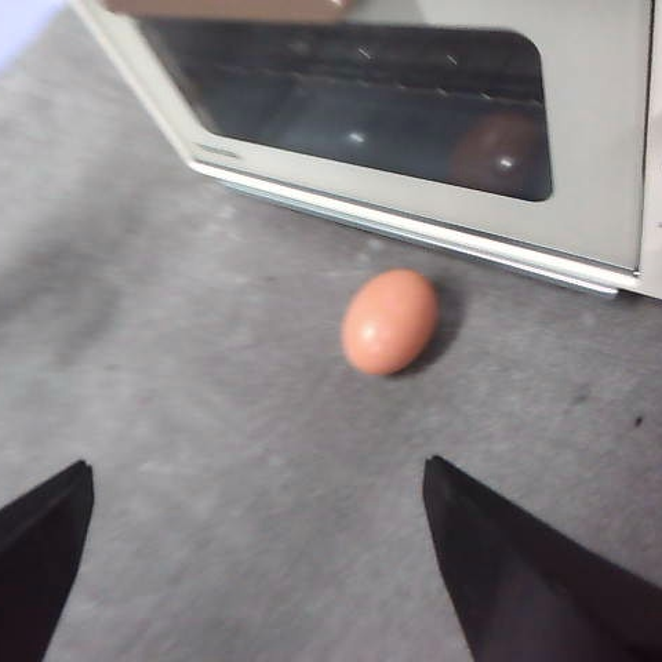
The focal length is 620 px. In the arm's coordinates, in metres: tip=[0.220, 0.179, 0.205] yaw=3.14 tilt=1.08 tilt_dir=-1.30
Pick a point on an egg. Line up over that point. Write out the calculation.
Egg: at (389, 320)
Going straight down, the gripper lands at: (455, 644)
Gap right in the image ≈ 0.002 m
Gap up in the image ≈ 0.140 m
Image right, in the arm's axes = (cos(yaw), sin(yaw)) = (cos(3.14), sin(3.14)) = (-1.000, 0.002)
Image up, in the arm's axes = (-sin(yaw), cos(yaw)) = (-0.002, -1.000)
Move = gap right · image right + gap up · image up = 0.002 · (-1.000, 0.002) + 0.140 · (-0.002, -1.000) = (-0.002, -0.140) m
New position = tip + move = (0.220, 0.179) + (-0.002, -0.140) = (0.218, 0.039) m
Distance to move = √((-0.002)² + (-0.140)²) = 0.140 m
Lined up already (within 0.02 m)? 0.140 ≥ 0.02, so no
